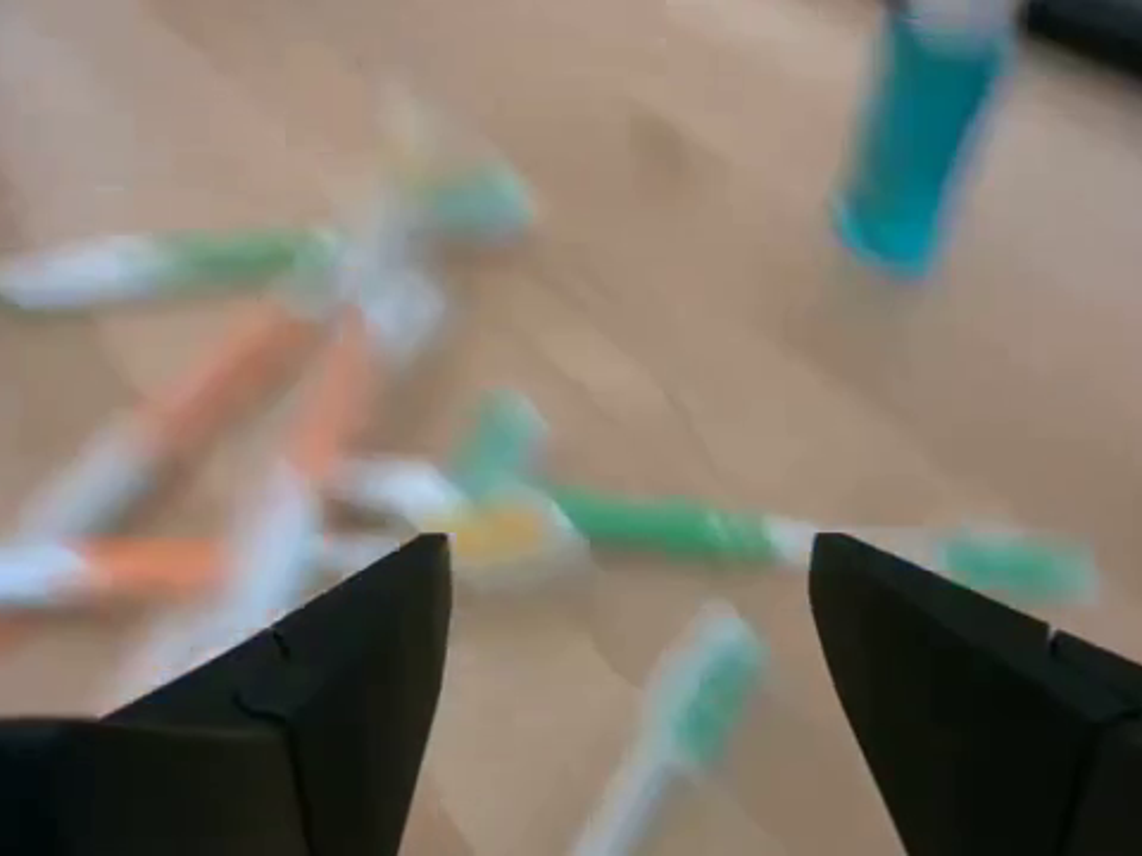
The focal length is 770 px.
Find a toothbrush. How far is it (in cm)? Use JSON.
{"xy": [707, 676], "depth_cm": 15.4}
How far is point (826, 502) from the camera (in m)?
0.187
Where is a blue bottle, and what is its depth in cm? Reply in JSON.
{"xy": [945, 39], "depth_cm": 16.9}
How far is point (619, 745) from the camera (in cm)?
16.4
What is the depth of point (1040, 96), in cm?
25.2
